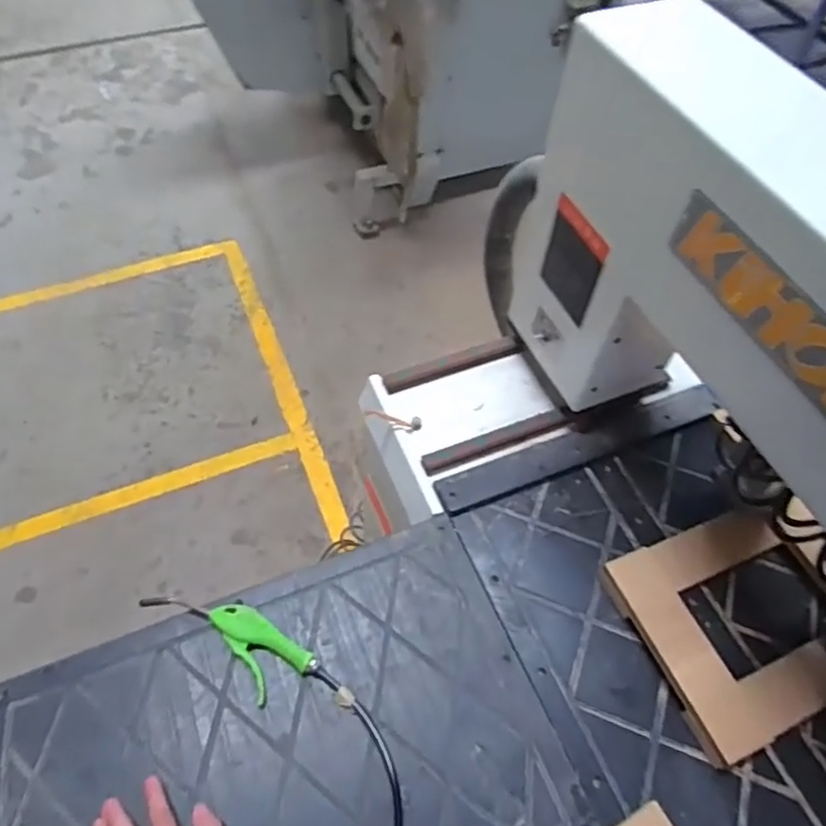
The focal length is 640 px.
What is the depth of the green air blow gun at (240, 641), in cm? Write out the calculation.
Edge pixels: (140, 600), (354, 704)
Real size ≈ 27.6 cm
Size in pixels = √((354 − 140)² + (704 − 600)²) = 238 px
Distance from the camera = focal length × real size ÷ size in pixels = 640 × 27.6 ÷ 238 = 74.2 cm
